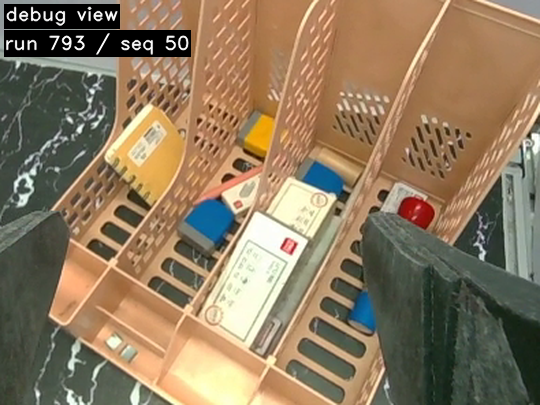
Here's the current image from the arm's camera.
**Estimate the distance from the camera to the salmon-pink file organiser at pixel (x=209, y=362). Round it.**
19 inches

